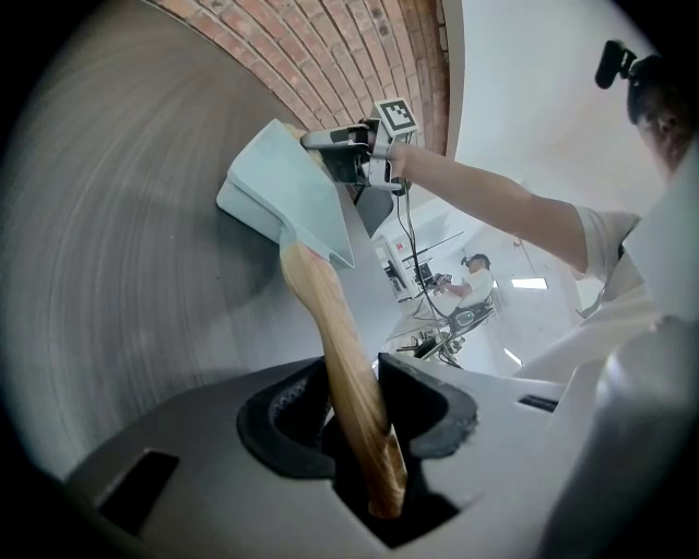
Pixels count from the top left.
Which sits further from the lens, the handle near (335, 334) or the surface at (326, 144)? Farther: the surface at (326, 144)
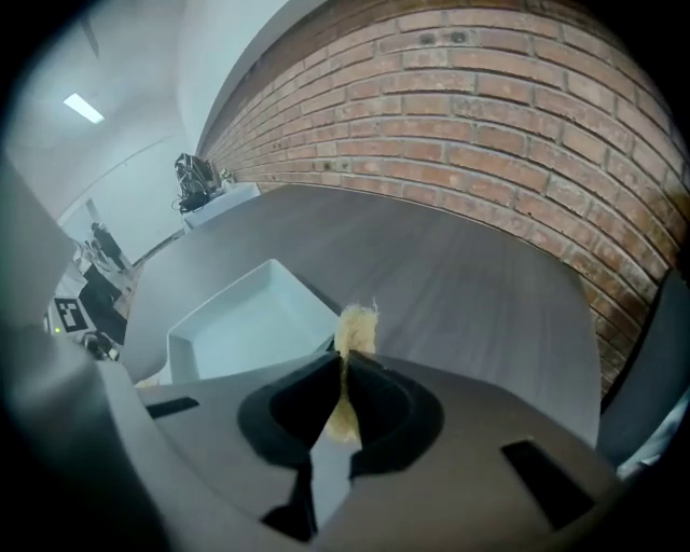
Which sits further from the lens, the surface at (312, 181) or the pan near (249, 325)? Farther: the surface at (312, 181)
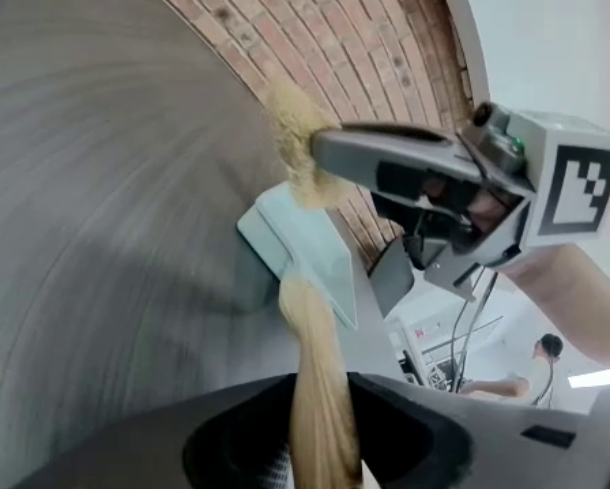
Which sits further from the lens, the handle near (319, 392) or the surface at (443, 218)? Farther: the surface at (443, 218)
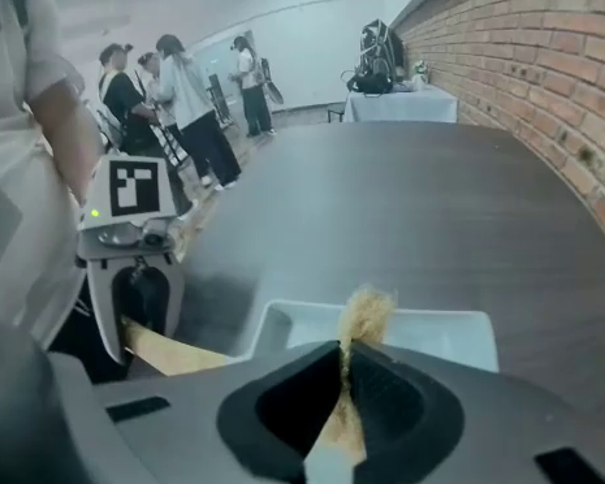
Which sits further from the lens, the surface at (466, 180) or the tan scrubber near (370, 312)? Farther: the surface at (466, 180)
